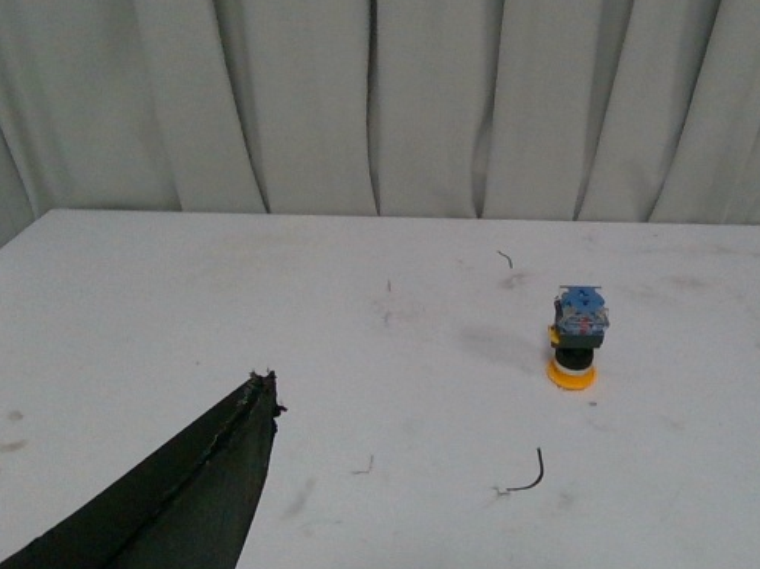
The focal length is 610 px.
<question>my fingertips and the yellow button seen at (577,337): how far apart?
[A] 355mm
[B] 620mm</question>
<answer>A</answer>
